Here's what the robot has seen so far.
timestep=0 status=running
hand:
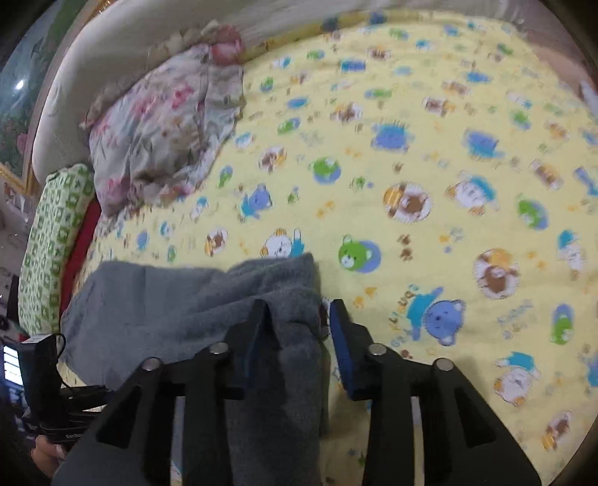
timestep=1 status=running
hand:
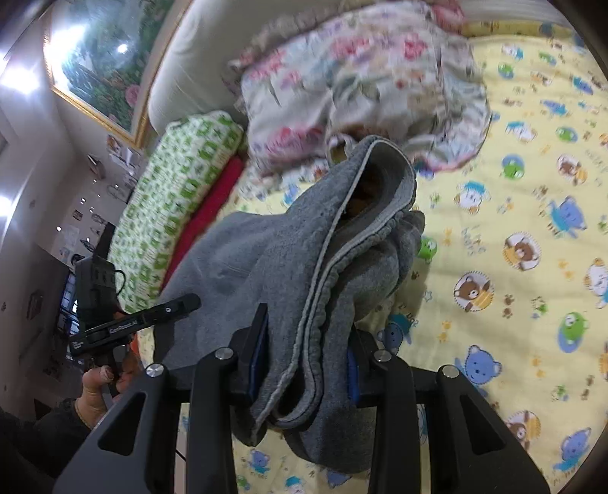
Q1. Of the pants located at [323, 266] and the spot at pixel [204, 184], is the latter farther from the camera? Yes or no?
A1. yes

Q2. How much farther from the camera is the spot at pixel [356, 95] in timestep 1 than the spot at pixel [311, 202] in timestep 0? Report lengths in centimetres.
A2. 4.9cm

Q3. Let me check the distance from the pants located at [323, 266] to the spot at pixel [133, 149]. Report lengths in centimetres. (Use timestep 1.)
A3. 181.9cm

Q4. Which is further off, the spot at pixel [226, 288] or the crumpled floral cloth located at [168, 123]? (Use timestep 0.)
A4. the crumpled floral cloth located at [168, 123]

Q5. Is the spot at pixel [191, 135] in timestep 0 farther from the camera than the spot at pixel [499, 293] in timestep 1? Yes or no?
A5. yes

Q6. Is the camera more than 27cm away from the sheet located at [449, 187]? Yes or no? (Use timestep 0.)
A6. no

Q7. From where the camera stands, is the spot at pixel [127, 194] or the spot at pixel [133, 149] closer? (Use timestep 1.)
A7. the spot at pixel [133, 149]

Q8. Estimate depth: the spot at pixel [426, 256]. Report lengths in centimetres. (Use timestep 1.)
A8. 17.6cm

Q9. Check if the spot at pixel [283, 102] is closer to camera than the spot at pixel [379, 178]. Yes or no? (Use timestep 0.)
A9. no

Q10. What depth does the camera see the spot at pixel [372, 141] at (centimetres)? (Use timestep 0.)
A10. 16.9cm

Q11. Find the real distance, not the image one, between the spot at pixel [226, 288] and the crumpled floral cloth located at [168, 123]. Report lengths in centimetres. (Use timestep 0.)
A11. 28.0cm

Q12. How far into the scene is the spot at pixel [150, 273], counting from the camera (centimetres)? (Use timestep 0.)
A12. 21.7cm

